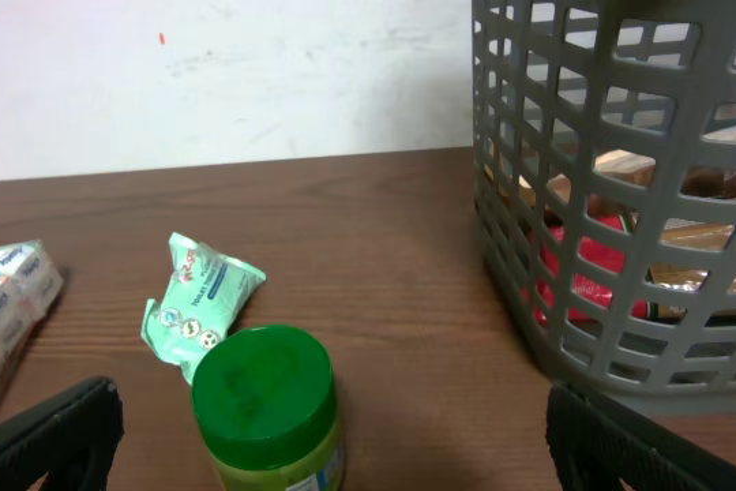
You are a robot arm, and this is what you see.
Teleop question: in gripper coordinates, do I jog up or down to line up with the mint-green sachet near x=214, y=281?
down
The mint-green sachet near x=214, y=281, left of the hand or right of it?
left
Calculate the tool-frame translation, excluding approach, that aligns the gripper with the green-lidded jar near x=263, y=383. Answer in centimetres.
left: 3.0 cm, then down: 7.4 cm
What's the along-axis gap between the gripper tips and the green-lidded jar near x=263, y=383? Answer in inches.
about 3.3 in
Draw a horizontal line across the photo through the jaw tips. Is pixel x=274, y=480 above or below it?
below
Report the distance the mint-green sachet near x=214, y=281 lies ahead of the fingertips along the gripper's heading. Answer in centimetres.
about 21.9 cm
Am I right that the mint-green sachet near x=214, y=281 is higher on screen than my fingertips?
yes
